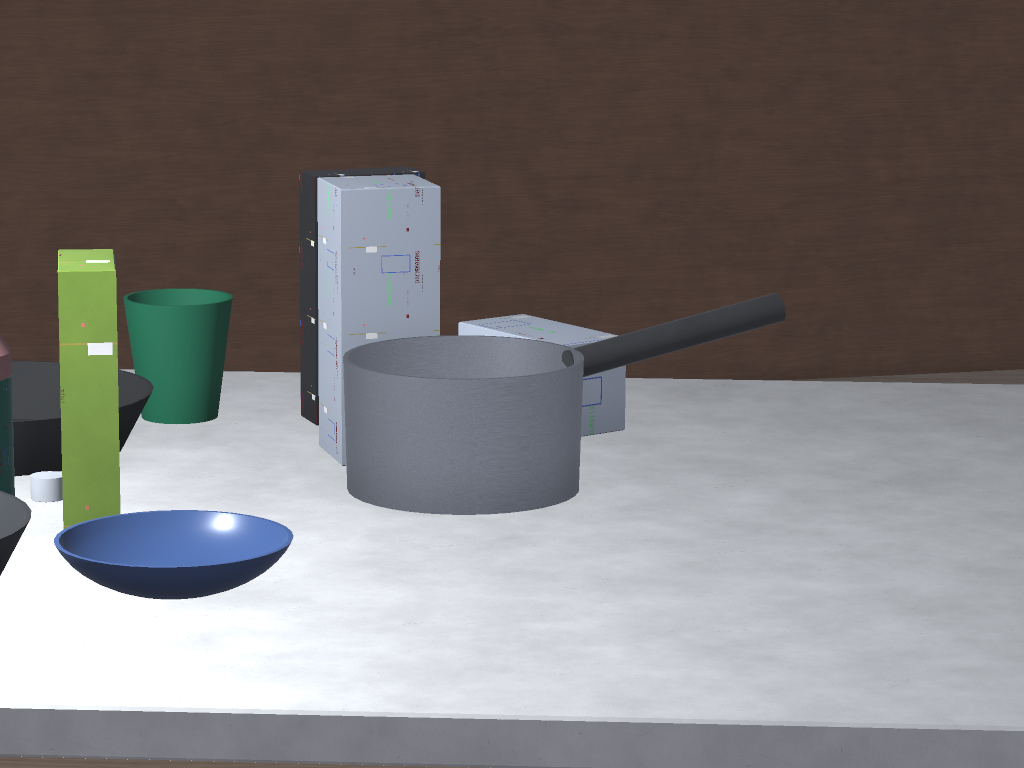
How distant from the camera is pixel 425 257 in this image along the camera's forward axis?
7.389 ft

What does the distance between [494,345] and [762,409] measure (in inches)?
12.25

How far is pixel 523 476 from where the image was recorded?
83.53 inches

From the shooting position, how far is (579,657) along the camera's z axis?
177.3cm

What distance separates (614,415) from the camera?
93.93 inches

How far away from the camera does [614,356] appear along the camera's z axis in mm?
2213

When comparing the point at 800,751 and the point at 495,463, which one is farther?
the point at 495,463

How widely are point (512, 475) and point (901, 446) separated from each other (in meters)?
0.37

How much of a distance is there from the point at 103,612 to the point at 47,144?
12.514 ft

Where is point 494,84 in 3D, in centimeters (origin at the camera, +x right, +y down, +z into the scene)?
(-3.3, -56.0, 578.0)

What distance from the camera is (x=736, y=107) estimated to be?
5911 mm

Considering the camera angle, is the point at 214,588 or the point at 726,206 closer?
the point at 214,588

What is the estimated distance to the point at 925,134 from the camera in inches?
237.07

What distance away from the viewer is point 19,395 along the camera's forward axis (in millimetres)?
2409

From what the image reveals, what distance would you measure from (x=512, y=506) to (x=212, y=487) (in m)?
0.23

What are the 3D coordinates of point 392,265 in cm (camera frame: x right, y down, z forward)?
(-8.7, -8.6, 224.6)
